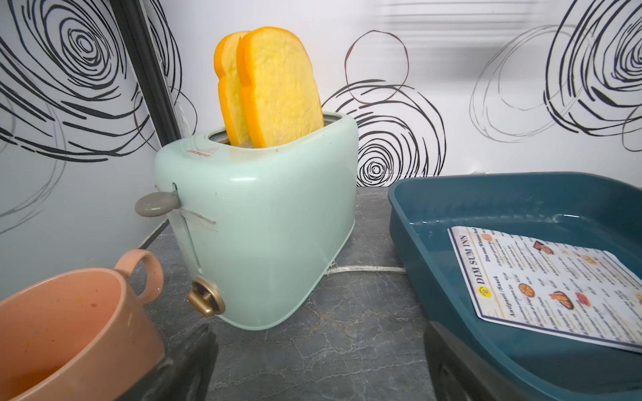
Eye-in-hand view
In standard pixel coordinates, does the mint-green plastic toaster have a smaller x-coordinate than the orange ceramic mug?
No
Swinging the camera right or left: which one points it more at the orange ceramic mug?
Left
Would packing the mint-green plastic toaster away shrink the tally of items right of the gripper in the camera's view?
No
With scissors working up from the picture's bottom, which of the mint-green plastic toaster or the orange ceramic mug do they reach first?
The orange ceramic mug
